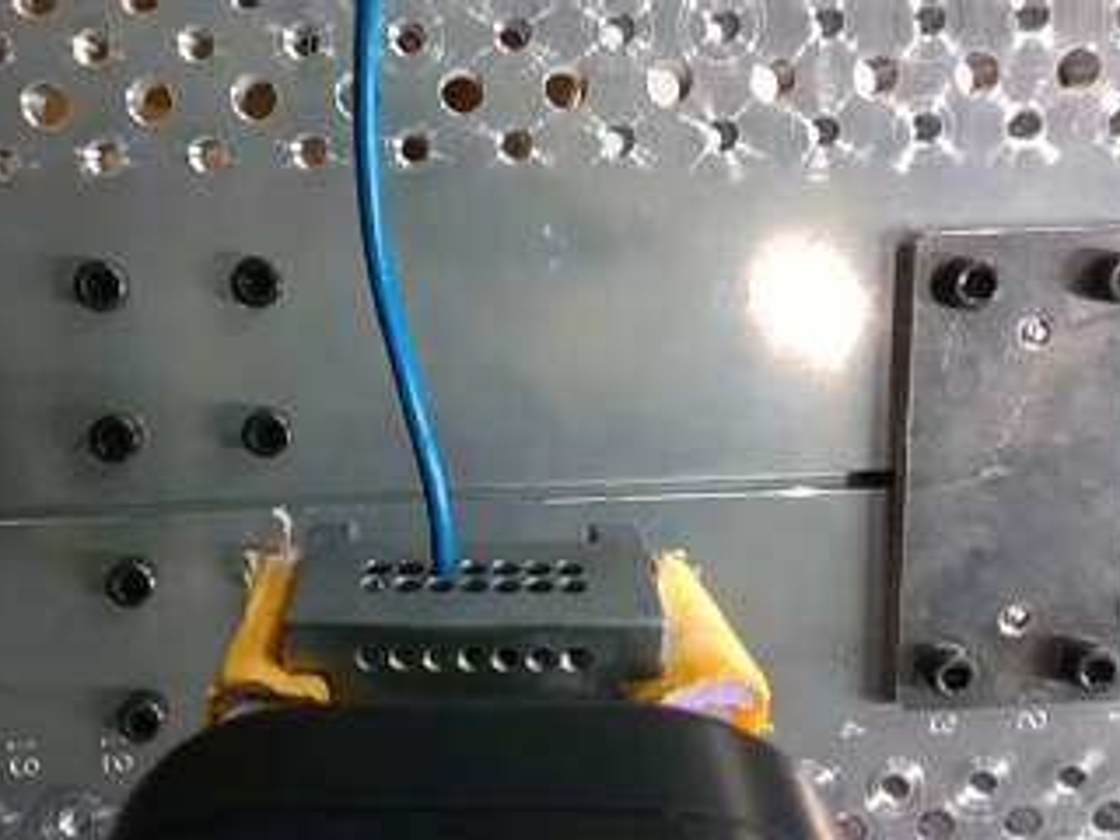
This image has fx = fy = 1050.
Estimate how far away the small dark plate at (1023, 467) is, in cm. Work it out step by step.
Actual size: about 9.9 cm
Opposite edges: (1004, 703), (1032, 228)
Size in pixels = sqrt((1032 - 1004)^2 + (703 - 228)^2) = 476 px
Depth = focal length * actual size / size in pixels = 1050 * 9.9 / 476 = 21.8 cm
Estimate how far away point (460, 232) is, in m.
0.210
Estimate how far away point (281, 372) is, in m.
0.214
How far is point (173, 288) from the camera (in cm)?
21.1
